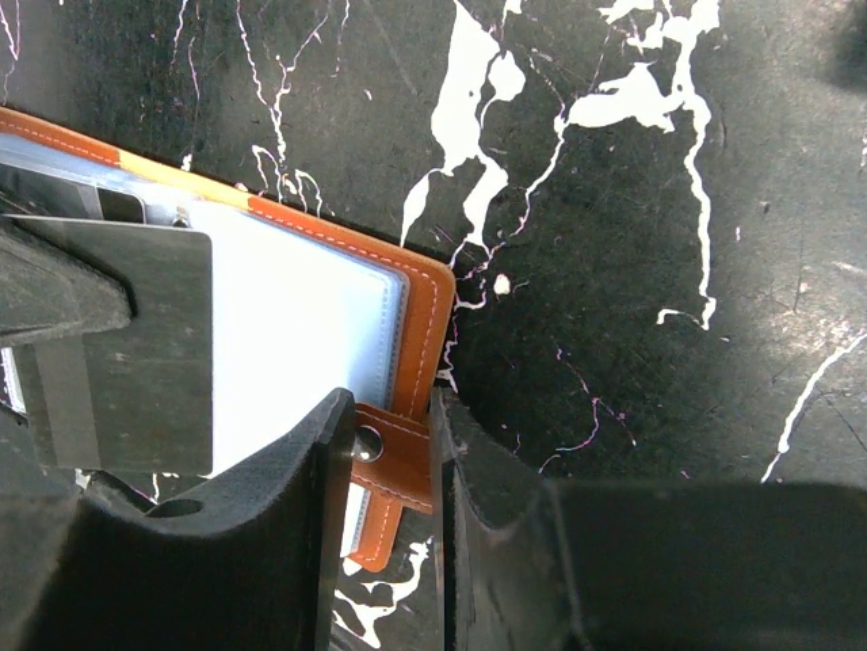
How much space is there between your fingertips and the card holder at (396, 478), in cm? roughly 2.0 centimetres
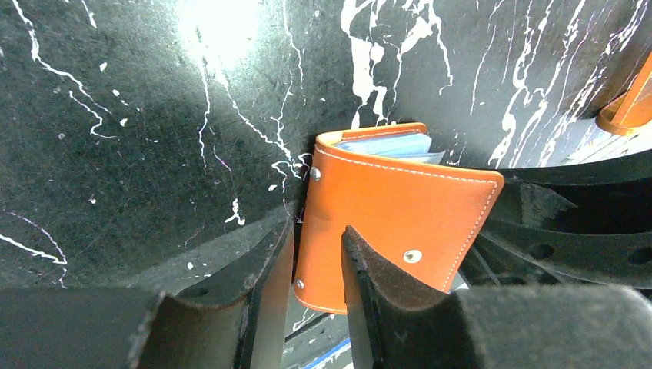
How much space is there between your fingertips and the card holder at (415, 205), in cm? roughly 4.6 centimetres
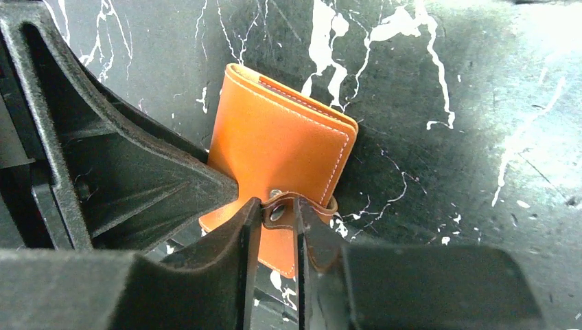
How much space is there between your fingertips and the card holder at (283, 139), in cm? roughly 3.2 centimetres
